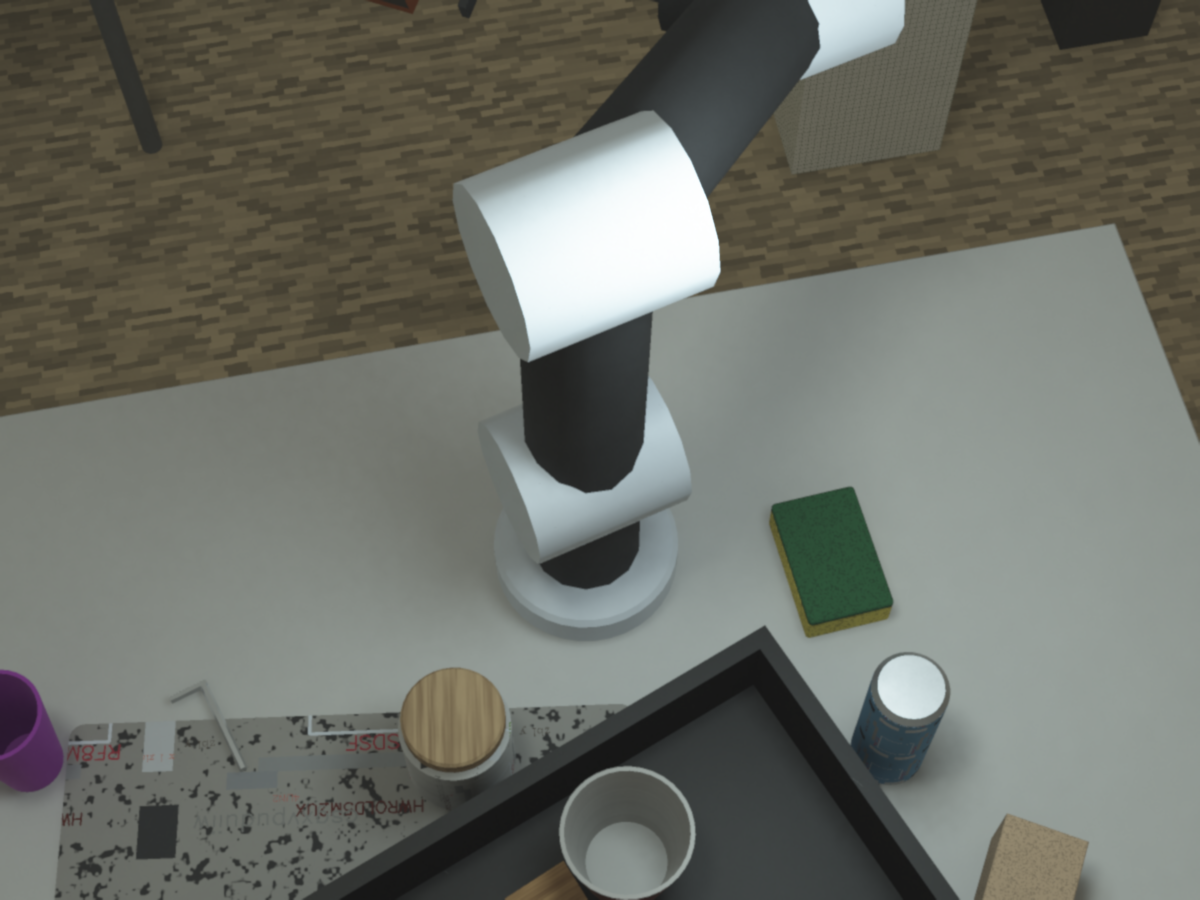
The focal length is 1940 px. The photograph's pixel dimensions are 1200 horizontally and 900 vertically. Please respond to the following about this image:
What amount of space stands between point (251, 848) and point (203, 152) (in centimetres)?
143.2

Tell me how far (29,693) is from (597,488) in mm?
426

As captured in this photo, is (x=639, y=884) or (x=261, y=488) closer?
(x=639, y=884)

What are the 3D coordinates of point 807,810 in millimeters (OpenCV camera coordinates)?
(149, 258, 1387)

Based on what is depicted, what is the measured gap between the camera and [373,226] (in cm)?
254.9

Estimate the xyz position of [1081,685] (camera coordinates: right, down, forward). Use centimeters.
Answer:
(35.6, 17.4, 143.4)

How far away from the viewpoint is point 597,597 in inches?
56.32

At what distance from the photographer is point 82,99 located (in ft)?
8.684

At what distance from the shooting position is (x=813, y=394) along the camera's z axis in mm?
1548

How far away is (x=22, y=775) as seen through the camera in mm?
1356

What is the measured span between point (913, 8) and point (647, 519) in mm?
1092

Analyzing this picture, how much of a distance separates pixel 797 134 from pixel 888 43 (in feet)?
4.194

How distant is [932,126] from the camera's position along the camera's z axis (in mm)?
2545

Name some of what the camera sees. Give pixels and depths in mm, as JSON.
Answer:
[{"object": "sponge", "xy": [830, 562], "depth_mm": 1447}, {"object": "can", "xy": [900, 716], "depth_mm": 1283}]

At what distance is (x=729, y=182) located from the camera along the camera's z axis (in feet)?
8.460

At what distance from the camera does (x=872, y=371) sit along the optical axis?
1558mm

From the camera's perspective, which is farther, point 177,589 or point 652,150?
point 177,589
